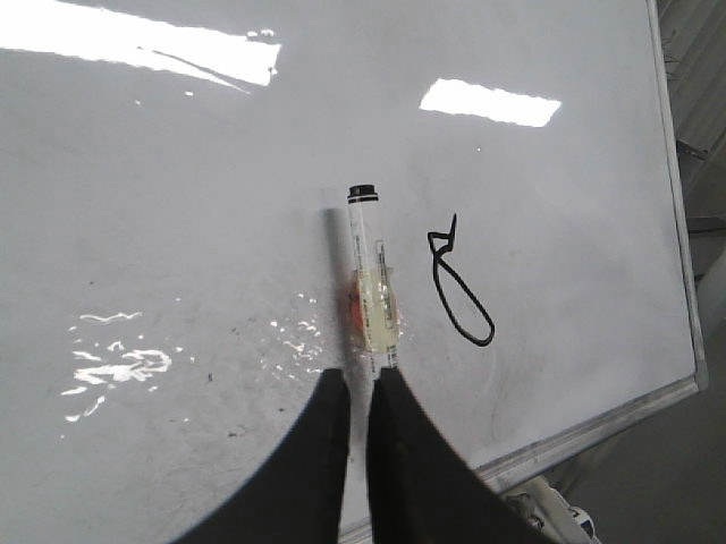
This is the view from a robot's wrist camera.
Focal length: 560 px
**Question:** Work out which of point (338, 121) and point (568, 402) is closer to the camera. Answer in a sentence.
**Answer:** Pretty sure it's point (338, 121).

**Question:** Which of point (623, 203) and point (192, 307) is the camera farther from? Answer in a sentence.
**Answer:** Point (623, 203), it's more distant.

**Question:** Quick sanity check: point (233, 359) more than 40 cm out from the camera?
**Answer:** No.

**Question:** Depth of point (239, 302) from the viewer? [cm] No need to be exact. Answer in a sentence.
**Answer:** The depth is 25 cm.

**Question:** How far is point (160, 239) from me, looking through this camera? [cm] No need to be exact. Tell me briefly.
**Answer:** About 23 cm from the camera.

